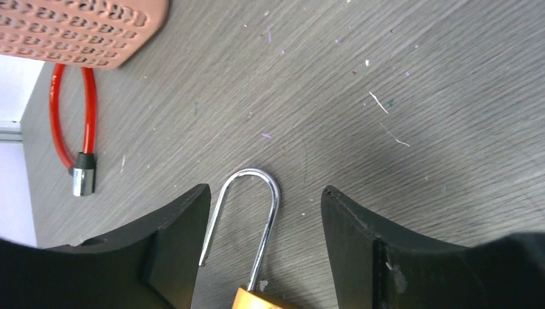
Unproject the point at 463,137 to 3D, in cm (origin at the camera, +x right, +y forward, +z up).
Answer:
(9.4, 13.4, 1.0)

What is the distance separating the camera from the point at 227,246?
0.765 ft

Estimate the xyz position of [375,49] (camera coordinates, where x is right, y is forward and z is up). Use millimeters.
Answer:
(61, 159, 62)

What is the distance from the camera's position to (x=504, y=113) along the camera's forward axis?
0.124 m

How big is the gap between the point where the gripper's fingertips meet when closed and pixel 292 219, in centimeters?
5.4

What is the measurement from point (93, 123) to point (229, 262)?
29.4cm

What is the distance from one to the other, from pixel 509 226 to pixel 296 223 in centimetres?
11.3

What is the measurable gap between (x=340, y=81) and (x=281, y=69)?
0.154ft

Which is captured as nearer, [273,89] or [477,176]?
[477,176]

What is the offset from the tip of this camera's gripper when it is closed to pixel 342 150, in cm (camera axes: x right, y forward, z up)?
(4.8, 2.2, 2.2)

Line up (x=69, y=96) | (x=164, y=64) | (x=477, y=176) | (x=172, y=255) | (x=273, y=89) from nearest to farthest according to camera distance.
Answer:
(x=172, y=255), (x=477, y=176), (x=273, y=89), (x=164, y=64), (x=69, y=96)

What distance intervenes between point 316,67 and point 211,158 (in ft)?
0.391

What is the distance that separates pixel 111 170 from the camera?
36.3cm

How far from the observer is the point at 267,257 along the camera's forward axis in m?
0.207

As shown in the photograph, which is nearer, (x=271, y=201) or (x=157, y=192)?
(x=271, y=201)

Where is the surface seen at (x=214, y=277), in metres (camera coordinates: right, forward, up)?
(-0.048, 0.243, -0.104)

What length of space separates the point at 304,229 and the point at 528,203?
4.53 inches

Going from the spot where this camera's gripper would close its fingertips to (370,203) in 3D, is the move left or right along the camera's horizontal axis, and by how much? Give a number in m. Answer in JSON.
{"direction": "right", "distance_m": 0.062}

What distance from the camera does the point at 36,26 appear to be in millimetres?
234

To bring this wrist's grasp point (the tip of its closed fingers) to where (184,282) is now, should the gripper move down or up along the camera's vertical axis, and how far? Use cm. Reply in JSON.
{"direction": "down", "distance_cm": 3.0}

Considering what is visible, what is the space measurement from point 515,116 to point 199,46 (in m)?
0.233

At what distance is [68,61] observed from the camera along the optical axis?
0.959ft

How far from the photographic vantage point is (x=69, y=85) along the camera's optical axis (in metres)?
0.459

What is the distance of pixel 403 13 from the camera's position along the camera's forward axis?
150 millimetres

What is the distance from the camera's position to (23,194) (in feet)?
2.223

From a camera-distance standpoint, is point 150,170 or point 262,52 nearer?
point 262,52

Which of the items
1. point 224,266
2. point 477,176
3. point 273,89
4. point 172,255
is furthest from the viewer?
point 224,266
